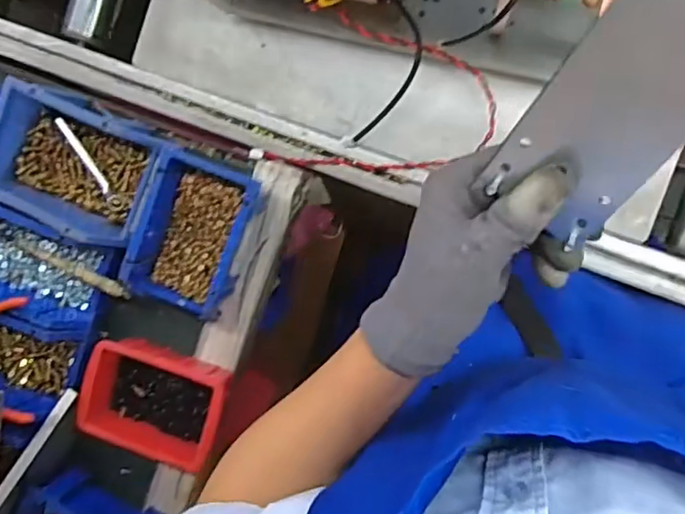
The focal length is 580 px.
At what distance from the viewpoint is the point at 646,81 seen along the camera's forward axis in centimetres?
24.3

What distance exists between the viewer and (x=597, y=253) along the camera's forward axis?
59.3cm

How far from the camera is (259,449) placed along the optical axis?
38.5 centimetres

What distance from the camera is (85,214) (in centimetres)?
64.9

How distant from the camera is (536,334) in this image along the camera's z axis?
465 mm

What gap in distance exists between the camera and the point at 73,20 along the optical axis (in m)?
0.692

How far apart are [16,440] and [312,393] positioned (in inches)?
16.54

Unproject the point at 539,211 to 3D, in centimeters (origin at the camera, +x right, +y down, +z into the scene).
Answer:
(9.5, -2.3, 27.4)

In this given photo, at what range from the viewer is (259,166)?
62.7 cm

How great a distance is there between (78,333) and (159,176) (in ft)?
0.702

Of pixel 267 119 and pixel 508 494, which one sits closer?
pixel 508 494

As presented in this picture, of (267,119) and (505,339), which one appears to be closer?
(505,339)

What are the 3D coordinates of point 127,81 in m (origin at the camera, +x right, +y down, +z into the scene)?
(-0.250, -0.209, 0.676)

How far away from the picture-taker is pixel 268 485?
375 mm

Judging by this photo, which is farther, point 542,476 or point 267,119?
point 267,119

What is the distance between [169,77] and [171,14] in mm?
73

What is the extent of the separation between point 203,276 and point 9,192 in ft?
0.718

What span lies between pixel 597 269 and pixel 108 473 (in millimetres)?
578

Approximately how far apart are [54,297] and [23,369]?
0.283 feet

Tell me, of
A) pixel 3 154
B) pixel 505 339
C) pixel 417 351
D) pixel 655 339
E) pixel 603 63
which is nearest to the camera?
pixel 603 63

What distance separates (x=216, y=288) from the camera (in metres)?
0.578

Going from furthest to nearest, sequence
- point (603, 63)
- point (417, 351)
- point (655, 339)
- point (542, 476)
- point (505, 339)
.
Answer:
1. point (655, 339)
2. point (505, 339)
3. point (417, 351)
4. point (542, 476)
5. point (603, 63)

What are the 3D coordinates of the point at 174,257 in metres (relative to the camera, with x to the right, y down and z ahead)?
(-0.177, -0.004, 0.638)
